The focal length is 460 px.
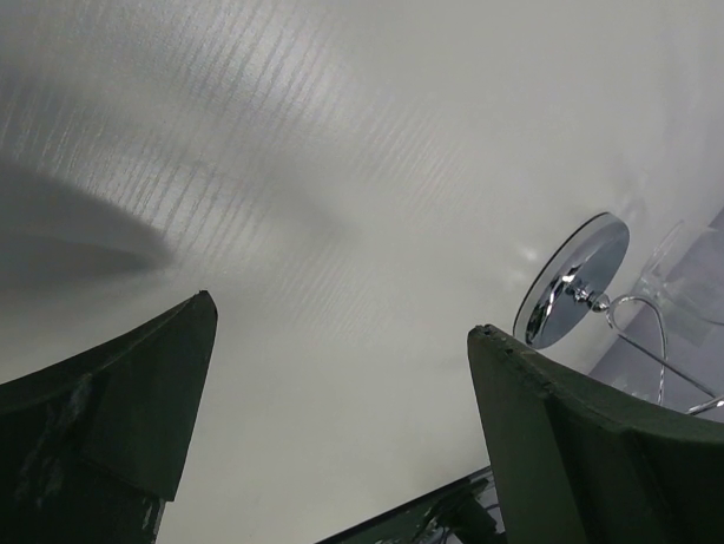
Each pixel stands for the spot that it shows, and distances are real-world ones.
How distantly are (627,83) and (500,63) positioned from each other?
14.8cm

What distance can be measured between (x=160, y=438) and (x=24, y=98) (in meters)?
0.084

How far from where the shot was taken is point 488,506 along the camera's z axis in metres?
0.780

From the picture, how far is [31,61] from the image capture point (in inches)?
4.00

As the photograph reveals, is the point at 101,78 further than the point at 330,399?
No

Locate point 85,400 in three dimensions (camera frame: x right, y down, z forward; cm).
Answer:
(-5.0, 2.3, 8.2)

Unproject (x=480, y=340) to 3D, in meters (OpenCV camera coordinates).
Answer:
(0.036, 0.021, 0.141)

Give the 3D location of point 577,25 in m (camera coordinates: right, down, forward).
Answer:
(0.106, -0.121, 0.225)

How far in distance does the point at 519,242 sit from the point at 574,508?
266 mm

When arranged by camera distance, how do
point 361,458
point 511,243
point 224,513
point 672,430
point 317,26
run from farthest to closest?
point 361,458 → point 511,243 → point 224,513 → point 317,26 → point 672,430

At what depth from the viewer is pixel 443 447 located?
0.508m

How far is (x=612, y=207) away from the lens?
0.417 metres

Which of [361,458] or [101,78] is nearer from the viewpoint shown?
[101,78]

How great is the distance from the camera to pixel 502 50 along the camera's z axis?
200 millimetres

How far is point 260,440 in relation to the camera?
25.1 centimetres

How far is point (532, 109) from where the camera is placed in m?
0.241

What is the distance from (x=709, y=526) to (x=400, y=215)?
6.98 inches

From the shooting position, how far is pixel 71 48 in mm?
105

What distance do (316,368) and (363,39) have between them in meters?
0.162

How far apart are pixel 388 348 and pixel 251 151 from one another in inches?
6.73

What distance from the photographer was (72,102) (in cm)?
11.1

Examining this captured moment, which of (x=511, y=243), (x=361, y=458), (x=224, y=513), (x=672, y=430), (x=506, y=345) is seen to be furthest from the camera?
(x=361, y=458)

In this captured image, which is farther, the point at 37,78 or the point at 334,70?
the point at 334,70
